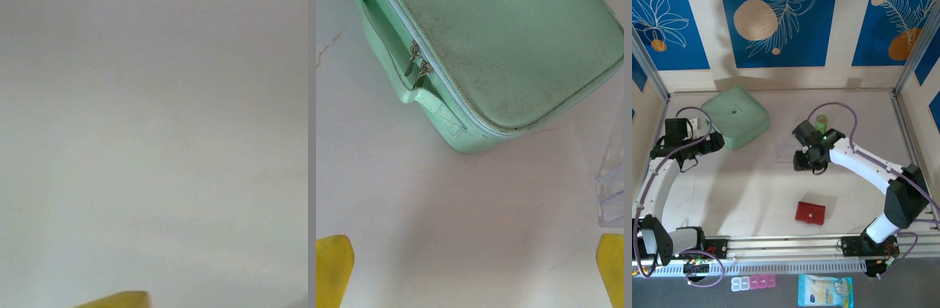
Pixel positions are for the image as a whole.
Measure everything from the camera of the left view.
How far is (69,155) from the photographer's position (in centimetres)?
23.3

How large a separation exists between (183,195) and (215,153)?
2.6cm

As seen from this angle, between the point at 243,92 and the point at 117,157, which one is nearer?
the point at 243,92

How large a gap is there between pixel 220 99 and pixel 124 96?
0.04 metres

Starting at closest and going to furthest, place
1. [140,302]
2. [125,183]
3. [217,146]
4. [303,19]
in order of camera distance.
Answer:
[140,302]
[303,19]
[217,146]
[125,183]

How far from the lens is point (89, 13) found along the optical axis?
21.3 centimetres

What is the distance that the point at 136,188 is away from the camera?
223mm

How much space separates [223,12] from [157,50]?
0.03m

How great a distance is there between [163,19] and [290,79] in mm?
61

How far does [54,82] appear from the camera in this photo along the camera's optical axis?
0.744 feet

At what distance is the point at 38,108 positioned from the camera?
233 mm

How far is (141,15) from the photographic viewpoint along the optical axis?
0.670ft

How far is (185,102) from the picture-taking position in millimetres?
206

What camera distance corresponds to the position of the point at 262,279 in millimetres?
210

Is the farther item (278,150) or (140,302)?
(278,150)

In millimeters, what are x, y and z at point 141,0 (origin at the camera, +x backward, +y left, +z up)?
(-203, 5, 66)

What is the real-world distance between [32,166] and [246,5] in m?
0.13

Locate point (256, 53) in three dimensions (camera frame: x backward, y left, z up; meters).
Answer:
(-0.189, -0.043, 0.042)

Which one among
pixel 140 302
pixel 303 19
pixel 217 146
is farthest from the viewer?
pixel 217 146

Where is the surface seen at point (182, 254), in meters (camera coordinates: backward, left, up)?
(-0.220, -0.014, -0.048)

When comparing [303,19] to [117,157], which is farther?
[117,157]

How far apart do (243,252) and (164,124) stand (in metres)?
0.07

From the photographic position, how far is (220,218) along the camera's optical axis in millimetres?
211
